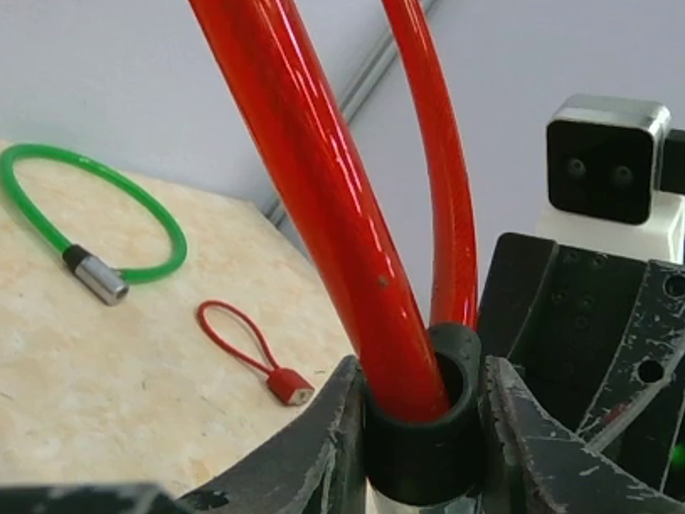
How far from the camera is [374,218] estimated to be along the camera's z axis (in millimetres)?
103

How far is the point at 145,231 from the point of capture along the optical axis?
2.364 ft

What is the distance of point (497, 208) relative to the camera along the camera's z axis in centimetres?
85.6

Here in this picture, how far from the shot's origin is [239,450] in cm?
49.9

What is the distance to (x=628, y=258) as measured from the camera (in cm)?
22.3

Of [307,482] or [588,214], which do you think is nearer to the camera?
[307,482]

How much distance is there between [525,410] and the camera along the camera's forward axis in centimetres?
10.4

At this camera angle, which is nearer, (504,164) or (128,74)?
(128,74)

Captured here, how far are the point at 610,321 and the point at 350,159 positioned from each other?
6.06 inches

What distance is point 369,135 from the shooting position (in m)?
0.980

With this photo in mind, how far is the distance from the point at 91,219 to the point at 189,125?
222 mm

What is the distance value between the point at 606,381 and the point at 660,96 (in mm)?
675

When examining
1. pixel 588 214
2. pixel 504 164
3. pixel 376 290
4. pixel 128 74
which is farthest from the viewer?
pixel 504 164

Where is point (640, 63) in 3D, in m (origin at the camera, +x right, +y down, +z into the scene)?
(0.362, -0.237, 0.771)

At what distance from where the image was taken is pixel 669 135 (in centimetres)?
22.7

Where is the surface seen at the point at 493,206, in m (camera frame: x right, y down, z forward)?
(0.201, -0.067, 0.858)

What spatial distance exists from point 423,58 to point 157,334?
0.449m

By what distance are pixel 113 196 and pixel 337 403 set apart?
683 mm

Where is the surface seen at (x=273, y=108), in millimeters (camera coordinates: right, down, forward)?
(-9, -20, 94)

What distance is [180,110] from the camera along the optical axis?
0.824 meters

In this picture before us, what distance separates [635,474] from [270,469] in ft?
0.513

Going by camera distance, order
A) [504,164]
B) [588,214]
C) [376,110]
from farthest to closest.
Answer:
[376,110] > [504,164] > [588,214]

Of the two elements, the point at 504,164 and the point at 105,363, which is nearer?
the point at 105,363
